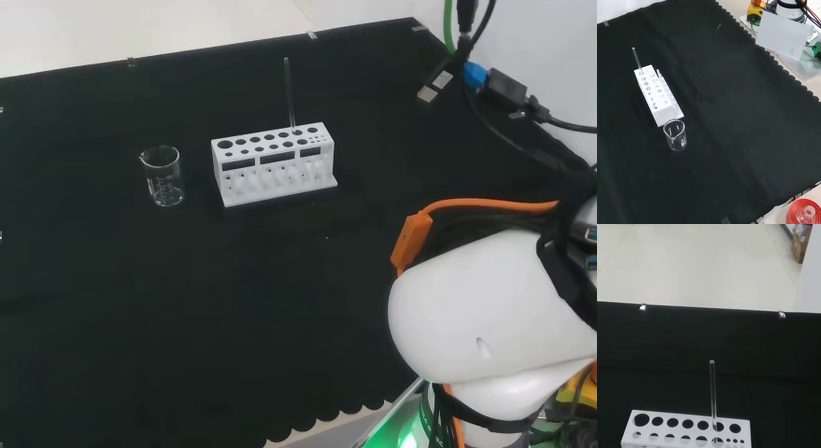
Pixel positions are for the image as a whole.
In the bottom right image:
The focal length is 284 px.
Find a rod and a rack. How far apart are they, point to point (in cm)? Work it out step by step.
Rod: pixel (713, 397), depth ≈ 48.4 cm
Rack: pixel (687, 431), depth ≈ 51.9 cm
Difference in the image plane ≈ 8.5 cm
Depth difference = 51.9 − 48.4 = 3.5 cm
Distance = √(difference in the image plane² + depth difference²) = √(8.5² + 3.5²) = 9.2 cm
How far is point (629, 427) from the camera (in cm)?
52.3
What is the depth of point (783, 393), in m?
0.721
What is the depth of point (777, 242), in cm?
359.8
